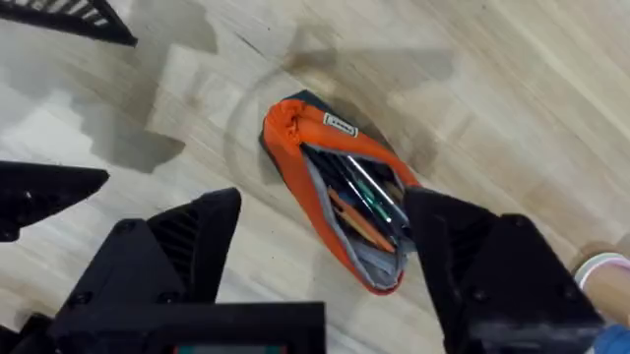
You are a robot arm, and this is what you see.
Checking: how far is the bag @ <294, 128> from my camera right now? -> The depth is 12.2 inches.
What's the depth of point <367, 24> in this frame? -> 14.7 inches.
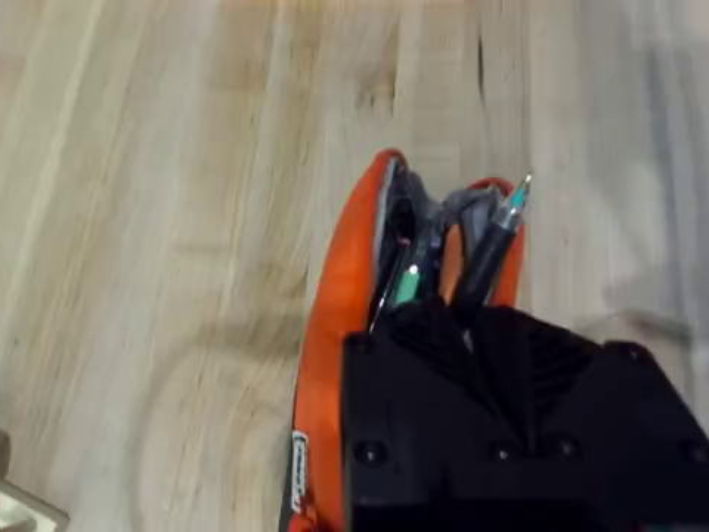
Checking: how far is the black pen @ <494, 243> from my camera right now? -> The depth is 7.4 inches.
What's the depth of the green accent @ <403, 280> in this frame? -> 11.7 inches.
